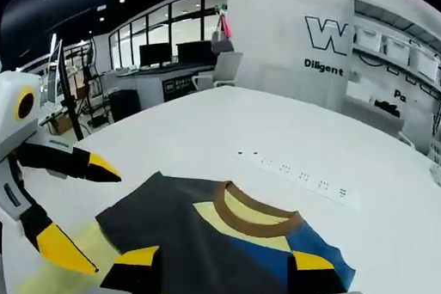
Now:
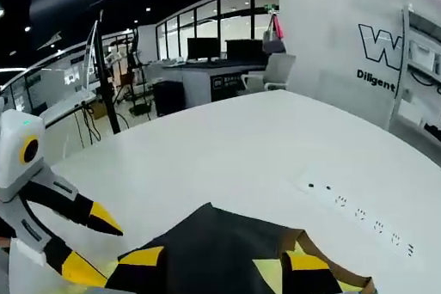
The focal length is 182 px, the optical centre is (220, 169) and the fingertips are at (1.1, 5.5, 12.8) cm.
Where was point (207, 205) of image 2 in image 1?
[158, 173]
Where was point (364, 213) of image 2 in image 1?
[308, 176]
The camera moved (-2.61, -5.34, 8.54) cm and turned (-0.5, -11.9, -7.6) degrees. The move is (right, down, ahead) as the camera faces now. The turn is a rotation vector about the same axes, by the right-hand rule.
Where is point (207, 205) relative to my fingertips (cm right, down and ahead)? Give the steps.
Same point in image 1: (158, 173)
Lens distortion: small
Corrected for the turn = (158, 173) rotated by (0.5, 11.9, 7.6) degrees = (198, 166)
Parallax in y = 166 - 205 = -39 px
Pixels from centre = 166 - 169 = -3 px
Depth = (focal length * move down - pixels from centre * move ahead) / parallax = (182 * (-5.34) - (-3) * 8.54) / (-39) = (-971.88 - (-25.62)) / (-39) = -946.26 / (-39) = 24.3 cm
Right of the camera = (x - centre x) * depth / focal length = (207 - 220) * 24.3 / 182 = -1.7 cm
Down from the camera = (y - centre y) * depth / focal length = (205 - 169) * 24.3 / 182 = 4.8 cm
From the fingertips = (right, down, depth) - fingertips = (-1.7, 4.8, 24.3) - (1.1, 5.5, 12.8) = (-2.8, -0.7, 11.5) cm
Would the fingertips close on that exact spot? no
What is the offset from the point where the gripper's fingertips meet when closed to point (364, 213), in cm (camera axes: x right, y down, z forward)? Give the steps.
Same point in image 1: (308, 176)
Lens distortion: too large to triangulate
Estimated depth ≈ 22.3 cm
Right of the camera ≈ 23.7 cm
Down from the camera ≈ 7.2 cm
From the fingertips = (right, down, depth) - fingertips = (23.7, 7.2, 22.3) - (1.1, 5.5, 12.8) = (22.6, 1.7, 9.5) cm
Would the fingertips close on that exact spot? no
